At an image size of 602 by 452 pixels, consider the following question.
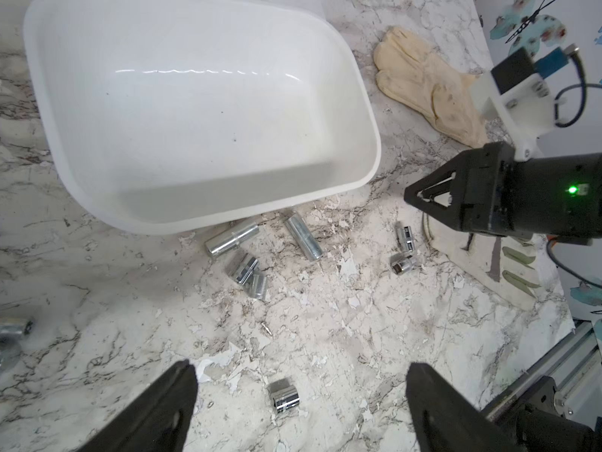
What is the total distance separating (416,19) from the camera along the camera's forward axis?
1.454 feet

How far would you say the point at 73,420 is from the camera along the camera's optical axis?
0.168 m

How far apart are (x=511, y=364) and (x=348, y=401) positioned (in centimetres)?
29.5

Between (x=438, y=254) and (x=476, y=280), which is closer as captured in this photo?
(x=438, y=254)

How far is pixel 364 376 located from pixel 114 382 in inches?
8.86

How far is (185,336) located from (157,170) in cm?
13.3

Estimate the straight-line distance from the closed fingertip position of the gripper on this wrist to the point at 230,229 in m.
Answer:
0.152

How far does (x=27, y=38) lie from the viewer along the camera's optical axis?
143mm

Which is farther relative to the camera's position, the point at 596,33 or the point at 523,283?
the point at 596,33

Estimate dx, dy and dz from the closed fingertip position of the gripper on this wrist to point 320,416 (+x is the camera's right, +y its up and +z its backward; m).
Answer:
(0.019, -0.119, -0.146)

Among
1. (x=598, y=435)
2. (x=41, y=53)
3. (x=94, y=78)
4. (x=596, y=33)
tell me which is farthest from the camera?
(x=596, y=33)

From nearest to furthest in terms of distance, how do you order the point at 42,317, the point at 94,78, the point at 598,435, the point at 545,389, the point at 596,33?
1. the point at 42,317
2. the point at 94,78
3. the point at 598,435
4. the point at 545,389
5. the point at 596,33

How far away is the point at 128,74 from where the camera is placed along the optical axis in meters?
0.221

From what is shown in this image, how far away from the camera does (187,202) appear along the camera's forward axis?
22.3cm

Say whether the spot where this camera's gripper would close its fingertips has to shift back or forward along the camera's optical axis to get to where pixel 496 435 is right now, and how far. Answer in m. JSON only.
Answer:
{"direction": "back", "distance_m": 0.033}

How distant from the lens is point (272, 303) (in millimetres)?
242

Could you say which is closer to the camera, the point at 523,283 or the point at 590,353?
the point at 523,283

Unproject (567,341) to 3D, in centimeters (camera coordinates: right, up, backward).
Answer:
(48.1, -19.4, -45.4)

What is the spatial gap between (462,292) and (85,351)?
0.427 meters

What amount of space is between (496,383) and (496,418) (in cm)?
4.1

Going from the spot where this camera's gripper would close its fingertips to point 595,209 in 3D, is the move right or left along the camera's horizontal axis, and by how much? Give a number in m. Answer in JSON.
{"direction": "right", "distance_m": 0.173}

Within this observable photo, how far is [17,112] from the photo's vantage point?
0.614ft

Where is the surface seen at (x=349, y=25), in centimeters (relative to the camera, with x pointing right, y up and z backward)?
(6.9, 26.7, -36.5)

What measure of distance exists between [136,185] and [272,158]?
4.97 inches

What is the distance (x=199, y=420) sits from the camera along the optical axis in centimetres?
19.8

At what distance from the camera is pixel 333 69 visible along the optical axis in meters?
0.266

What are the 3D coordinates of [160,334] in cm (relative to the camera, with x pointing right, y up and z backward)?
(-11.1, -8.1, -19.8)
